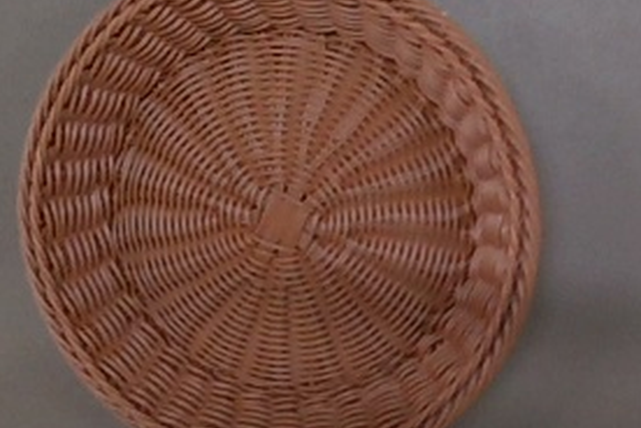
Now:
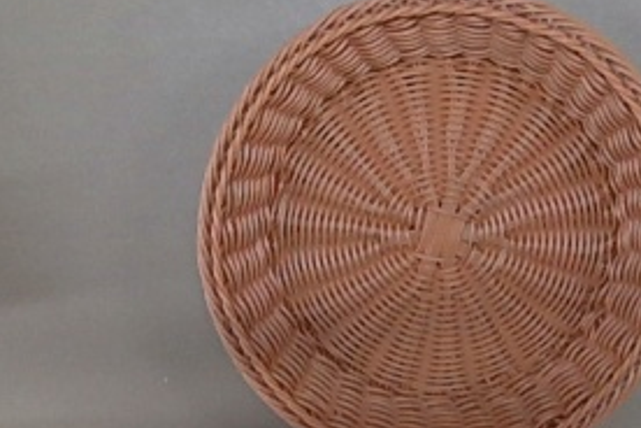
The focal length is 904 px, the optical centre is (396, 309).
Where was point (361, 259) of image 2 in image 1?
[197, 230]
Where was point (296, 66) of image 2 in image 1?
[142, 11]
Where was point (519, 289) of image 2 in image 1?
[358, 295]
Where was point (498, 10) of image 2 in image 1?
out of view
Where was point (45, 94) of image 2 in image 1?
out of view
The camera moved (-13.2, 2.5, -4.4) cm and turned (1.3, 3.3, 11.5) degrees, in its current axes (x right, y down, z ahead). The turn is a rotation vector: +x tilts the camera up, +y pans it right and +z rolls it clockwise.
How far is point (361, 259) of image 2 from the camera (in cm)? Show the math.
In image 1: (197, 230)
Lens distortion: small
Corrected for the turn = (197, 230) rotated by (-1.3, -3.3, -11.5) degrees = (132, 297)
Parallax in x = 132 - 361 = -229 px
Pixels from centre = 132 - 396 = -264 px
Depth = (focal length * move right - pixels from centre * move ahead) / parallax = (904 * (-13.2) - (-264) * (-4.4)) / (-229) = (-11932.8 - 1161.6) / (-229) = -13094.4 / (-229) = 57.2 cm
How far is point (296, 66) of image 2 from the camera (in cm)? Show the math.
In image 1: (142, 11)
Lens distortion: small
Corrected for the turn = (142, 11) rotated by (-1.3, -3.3, -11.5) degrees = (34, 90)
Parallax in x = 34 - 296 = -262 px
Pixels from centre = 34 - 396 = -362 px
Depth = (focal length * move right - pixels from centre * move ahead) / parallax = (904 * (-13.2) - (-362) * (-4.4)) / (-262) = (-11932.8 - 1592.8) / (-262) = -13525.6 / (-262) = 51.6 cm
